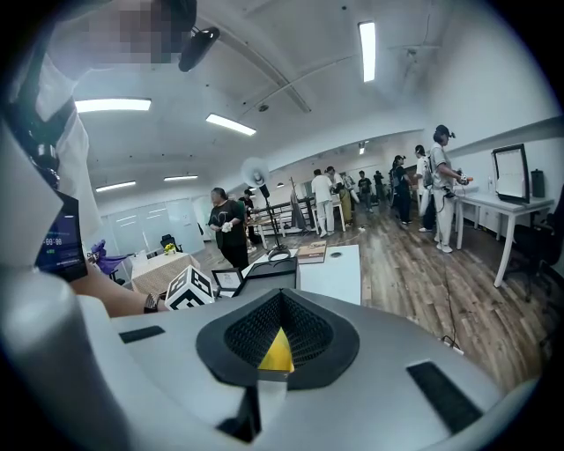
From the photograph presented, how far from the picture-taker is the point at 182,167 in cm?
464.0

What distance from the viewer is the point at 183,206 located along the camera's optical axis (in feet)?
16.252

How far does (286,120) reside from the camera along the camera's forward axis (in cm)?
326.2

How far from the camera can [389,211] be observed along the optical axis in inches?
141.88

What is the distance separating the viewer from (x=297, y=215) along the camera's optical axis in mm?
3577

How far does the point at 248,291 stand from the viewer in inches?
16.68

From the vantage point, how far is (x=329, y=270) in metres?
0.527

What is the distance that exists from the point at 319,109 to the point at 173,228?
6467mm

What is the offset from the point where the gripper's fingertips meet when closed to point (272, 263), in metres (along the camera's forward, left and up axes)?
(0.445, 0.026, -0.108)

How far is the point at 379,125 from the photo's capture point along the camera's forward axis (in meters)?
2.206

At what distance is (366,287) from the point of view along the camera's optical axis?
126.6cm

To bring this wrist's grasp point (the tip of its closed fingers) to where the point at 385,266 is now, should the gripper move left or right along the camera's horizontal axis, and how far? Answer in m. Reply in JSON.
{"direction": "right", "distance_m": 1.392}

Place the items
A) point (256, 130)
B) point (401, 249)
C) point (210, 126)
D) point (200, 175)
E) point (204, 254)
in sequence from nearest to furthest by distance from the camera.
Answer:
point (401, 249)
point (210, 126)
point (256, 130)
point (204, 254)
point (200, 175)

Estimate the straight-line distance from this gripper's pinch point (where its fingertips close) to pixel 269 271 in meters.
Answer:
0.422

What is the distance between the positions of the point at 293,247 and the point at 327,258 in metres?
2.488

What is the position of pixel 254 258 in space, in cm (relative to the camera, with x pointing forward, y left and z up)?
(305.9, 61.8, -77.2)

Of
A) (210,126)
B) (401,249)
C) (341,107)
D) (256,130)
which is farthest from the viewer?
(256,130)

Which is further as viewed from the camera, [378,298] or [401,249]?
[401,249]

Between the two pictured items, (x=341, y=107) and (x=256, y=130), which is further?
(x=256, y=130)

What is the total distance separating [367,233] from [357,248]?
2488 mm

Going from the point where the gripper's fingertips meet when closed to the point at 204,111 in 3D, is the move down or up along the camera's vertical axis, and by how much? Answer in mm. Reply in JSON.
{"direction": "up", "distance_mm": 2744}

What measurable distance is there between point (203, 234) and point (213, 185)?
242.2cm

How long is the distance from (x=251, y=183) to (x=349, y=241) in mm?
2445

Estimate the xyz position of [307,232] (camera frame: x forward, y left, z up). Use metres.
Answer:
(3.911, -0.793, -0.213)

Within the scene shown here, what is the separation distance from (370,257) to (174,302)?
2243mm

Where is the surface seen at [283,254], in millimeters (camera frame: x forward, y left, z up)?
(827, -18, -179)

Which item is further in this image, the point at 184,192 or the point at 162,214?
the point at 184,192
